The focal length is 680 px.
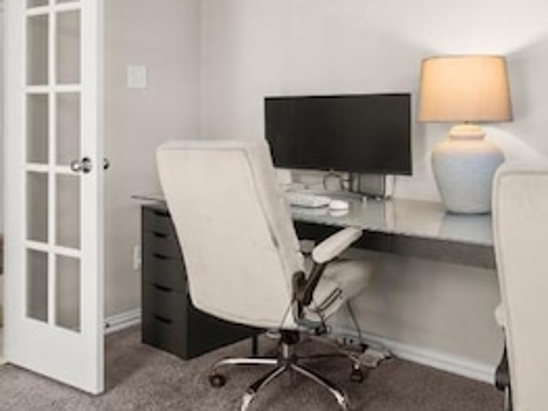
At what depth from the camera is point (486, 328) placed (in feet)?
9.80

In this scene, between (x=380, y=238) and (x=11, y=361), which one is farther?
(x=11, y=361)

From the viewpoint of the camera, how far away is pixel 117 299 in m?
3.64

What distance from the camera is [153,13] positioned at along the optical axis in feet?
11.8

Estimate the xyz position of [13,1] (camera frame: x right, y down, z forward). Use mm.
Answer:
(-1167, -915, 2947)

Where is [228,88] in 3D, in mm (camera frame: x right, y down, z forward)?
(-259, -663, 3789)

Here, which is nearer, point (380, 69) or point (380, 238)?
point (380, 238)

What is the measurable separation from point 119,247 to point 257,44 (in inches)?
51.0

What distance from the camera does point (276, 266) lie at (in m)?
2.40

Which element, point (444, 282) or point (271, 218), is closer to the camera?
point (271, 218)

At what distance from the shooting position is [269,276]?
7.99 feet

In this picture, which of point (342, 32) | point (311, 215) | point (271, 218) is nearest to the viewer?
point (271, 218)

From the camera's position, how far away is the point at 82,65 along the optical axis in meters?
2.70

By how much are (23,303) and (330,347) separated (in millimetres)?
1419

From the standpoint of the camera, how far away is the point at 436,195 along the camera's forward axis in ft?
9.96

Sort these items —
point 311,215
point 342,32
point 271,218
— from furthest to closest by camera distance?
point 342,32
point 311,215
point 271,218

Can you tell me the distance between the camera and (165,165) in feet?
8.16

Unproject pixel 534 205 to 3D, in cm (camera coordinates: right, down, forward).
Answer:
(55, -1, 146)

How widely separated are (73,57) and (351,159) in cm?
130

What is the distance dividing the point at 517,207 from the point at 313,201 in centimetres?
147

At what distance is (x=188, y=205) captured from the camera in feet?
8.23

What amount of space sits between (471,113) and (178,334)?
1.63 meters

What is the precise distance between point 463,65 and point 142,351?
1946mm
